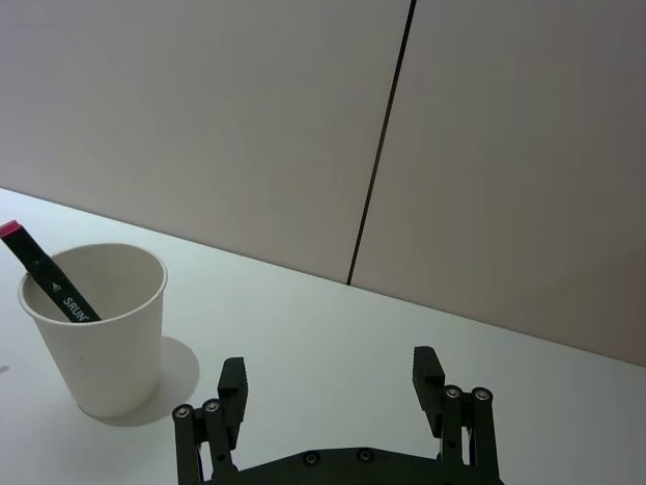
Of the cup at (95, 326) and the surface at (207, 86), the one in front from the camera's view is the cup at (95, 326).
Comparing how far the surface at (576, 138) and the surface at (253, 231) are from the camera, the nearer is the surface at (576, 138).
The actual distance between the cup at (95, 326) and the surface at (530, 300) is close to 0.414 meters.
